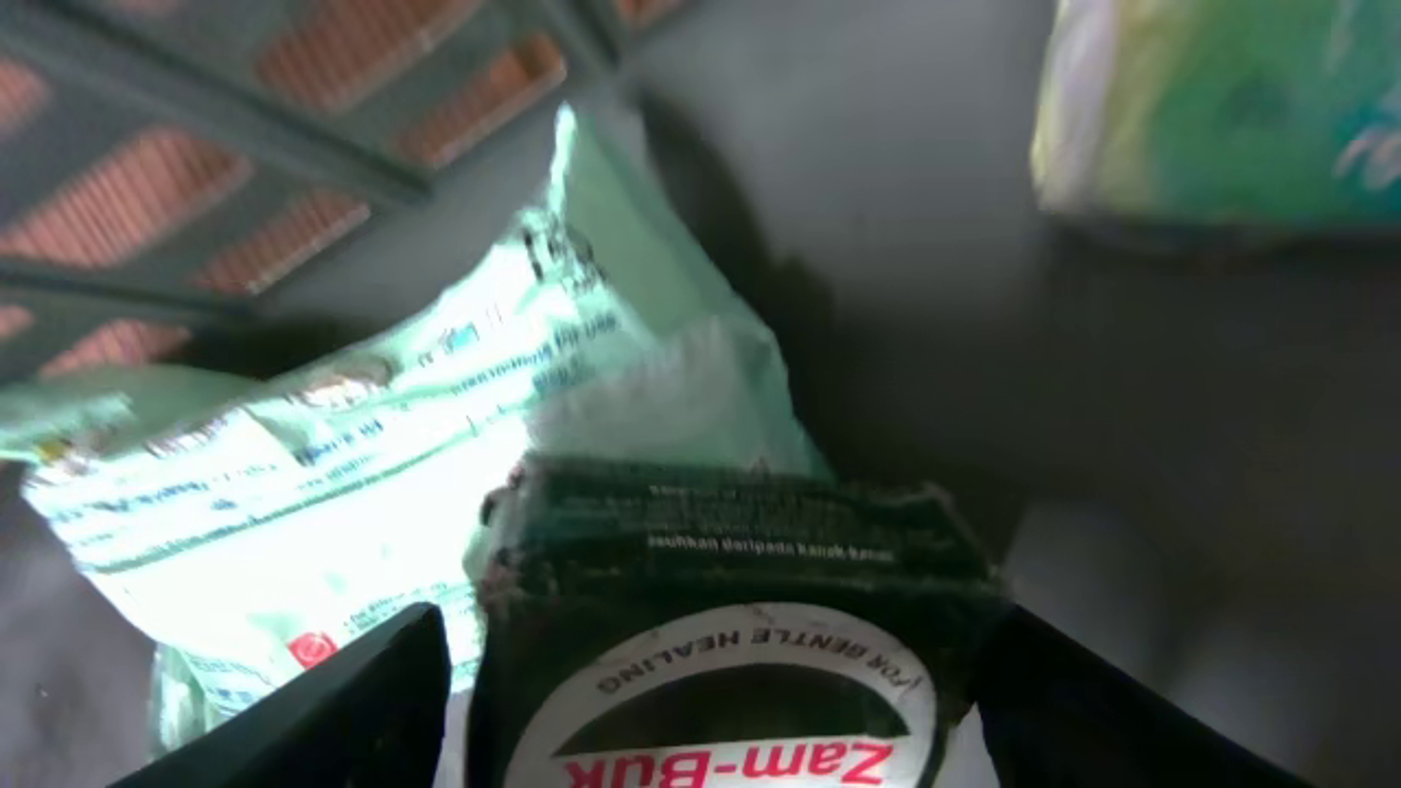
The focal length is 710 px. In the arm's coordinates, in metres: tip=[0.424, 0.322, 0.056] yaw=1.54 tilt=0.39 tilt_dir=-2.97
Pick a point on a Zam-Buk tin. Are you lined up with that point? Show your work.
Zam-Buk tin: pixel (721, 548)
Going straight down, the gripper lands at: (699, 647)
Offset right in the image ~ 0.003 m
Offset up in the image ~ 0.018 m
Image right, in the arm's axes = (cos(yaw), sin(yaw)) = (cos(1.54), sin(1.54)) = (0.031, 1.000)
Image up, in the arm's axes = (-sin(yaw), cos(yaw)) = (-1.000, 0.031)
Move = offset right * image right + offset up * image up = 0.003 * (0.031, 1.000) + 0.018 * (-1.000, 0.031) = (-0.018, 0.004) m
Target = tip + move = (0.424, 0.322) + (-0.018, 0.004) = (0.406, 0.326) m
Distance to move = sqrt((-0.018)**2 + 0.004**2) = 0.018 m
Lined up (within 0.02 m)? 0.018 < 0.02, so yes
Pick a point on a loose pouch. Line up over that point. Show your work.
Loose pouch: pixel (263, 480)
Going straight down, the gripper lands at: (699, 647)
Offset right in the image ~ -0.058 m
Offset up in the image ~ 0.022 m
Image right, in the arm's axes = (cos(yaw), sin(yaw)) = (cos(1.54), sin(1.54)) = (0.031, 1.000)
Image up, in the arm's axes = (-sin(yaw), cos(yaw)) = (-1.000, 0.031)
Move = offset right * image right + offset up * image up = -0.058 * (0.031, 1.000) + 0.022 * (-1.000, 0.031) = (-0.024, -0.057) m
Target = tip + move = (0.424, 0.322) + (-0.024, -0.057) = (0.400, 0.265) m
Distance to move = sqrt((-0.024)**2 + (-0.057)**2) = 0.062 m
Lined up before the move (within 0.02 m)? 0.062 >= 0.02, so no
